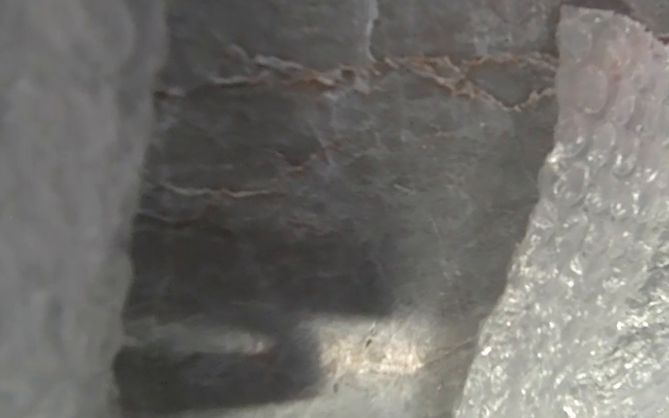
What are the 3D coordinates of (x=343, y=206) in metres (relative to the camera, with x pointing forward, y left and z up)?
(0.099, -0.003, 0.000)

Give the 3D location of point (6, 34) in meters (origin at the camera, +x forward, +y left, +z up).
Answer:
(0.079, 0.043, 0.022)

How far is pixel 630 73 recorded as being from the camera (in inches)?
4.17

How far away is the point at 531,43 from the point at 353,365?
0.249 feet

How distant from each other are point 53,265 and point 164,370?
1.01 inches

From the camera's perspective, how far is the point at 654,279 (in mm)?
127

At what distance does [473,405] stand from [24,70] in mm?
113

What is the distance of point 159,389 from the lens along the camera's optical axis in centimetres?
10.0

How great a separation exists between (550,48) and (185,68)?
0.071 m

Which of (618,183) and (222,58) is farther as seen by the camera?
(618,183)

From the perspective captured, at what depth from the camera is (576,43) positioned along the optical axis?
101mm

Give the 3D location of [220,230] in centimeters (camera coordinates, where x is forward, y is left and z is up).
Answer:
(9.4, 1.9, -0.4)

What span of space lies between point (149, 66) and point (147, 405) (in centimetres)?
5.8

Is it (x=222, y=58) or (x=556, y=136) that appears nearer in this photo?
(x=222, y=58)

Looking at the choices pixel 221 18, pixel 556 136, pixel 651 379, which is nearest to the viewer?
pixel 221 18

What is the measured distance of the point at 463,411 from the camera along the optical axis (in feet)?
0.407

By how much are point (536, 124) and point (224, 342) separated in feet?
0.256

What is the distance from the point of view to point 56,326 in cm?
9.2

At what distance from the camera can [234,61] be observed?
8.7cm

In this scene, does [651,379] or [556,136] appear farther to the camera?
[651,379]

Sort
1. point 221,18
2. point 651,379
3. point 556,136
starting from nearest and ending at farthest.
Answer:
point 221,18, point 556,136, point 651,379

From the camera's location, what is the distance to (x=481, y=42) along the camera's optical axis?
96 millimetres

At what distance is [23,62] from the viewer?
0.081m
